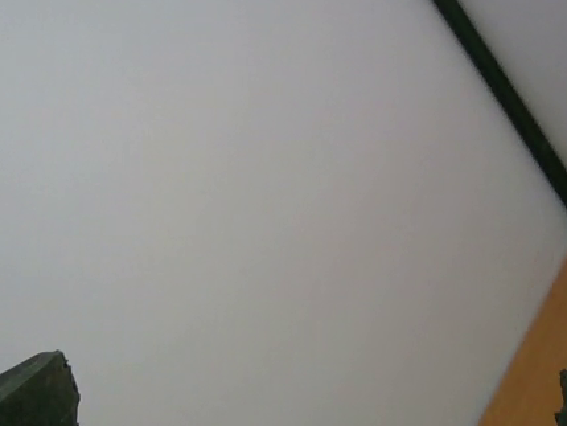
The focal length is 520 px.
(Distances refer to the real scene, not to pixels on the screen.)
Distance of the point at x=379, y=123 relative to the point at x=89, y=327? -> 0.481 meters
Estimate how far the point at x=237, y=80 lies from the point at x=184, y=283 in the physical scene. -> 0.267 meters
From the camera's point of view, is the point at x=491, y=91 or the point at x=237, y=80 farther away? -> the point at x=491, y=91
